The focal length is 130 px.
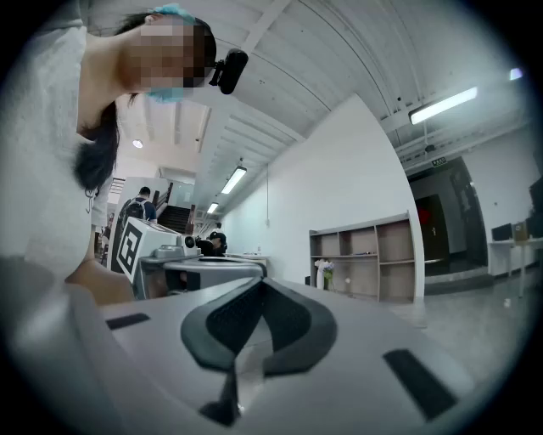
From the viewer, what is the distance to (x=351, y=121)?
3.496 ft

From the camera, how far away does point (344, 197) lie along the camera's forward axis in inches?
45.35

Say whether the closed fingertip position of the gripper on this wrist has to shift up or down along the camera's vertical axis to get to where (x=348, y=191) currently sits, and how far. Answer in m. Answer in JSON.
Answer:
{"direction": "up", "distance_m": 0.319}

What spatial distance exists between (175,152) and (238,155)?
511.0 centimetres

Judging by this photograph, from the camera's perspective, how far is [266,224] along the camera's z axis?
7.726 ft

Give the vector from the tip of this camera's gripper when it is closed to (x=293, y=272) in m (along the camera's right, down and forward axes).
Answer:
(0.344, 0.654, 1.505)

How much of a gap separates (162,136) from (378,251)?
7316 mm

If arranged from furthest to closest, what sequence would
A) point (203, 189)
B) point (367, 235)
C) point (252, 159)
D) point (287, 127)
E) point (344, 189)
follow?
point (203, 189)
point (252, 159)
point (287, 127)
point (344, 189)
point (367, 235)

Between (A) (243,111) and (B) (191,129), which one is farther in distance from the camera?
(B) (191,129)

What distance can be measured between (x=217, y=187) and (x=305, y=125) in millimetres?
2817

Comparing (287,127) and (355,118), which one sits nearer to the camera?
(355,118)

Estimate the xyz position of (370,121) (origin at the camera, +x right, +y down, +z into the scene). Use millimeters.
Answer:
(1009, -971, 884)

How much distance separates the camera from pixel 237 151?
7.350 feet

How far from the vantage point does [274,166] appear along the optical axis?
93.10 inches

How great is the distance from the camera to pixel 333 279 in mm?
1072

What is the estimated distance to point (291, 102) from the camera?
1297 mm

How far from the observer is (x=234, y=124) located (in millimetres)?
1658

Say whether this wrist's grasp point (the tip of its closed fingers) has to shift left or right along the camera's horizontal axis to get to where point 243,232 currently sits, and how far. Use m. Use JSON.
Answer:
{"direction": "left", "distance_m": 0.664}

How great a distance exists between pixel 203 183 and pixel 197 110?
8.631 ft

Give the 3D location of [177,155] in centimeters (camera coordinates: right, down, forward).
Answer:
(-436.2, -303.5, 504.9)

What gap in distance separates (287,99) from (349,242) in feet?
5.906

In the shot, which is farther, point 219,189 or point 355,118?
point 219,189

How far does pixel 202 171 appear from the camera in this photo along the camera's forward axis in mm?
2493

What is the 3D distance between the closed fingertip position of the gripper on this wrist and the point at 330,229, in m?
1.178

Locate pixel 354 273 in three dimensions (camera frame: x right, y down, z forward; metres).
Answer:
(0.730, 0.461, 0.927)

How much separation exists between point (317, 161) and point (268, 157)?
4.042 ft

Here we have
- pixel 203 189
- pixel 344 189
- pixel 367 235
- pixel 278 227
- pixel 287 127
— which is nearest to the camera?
pixel 367 235
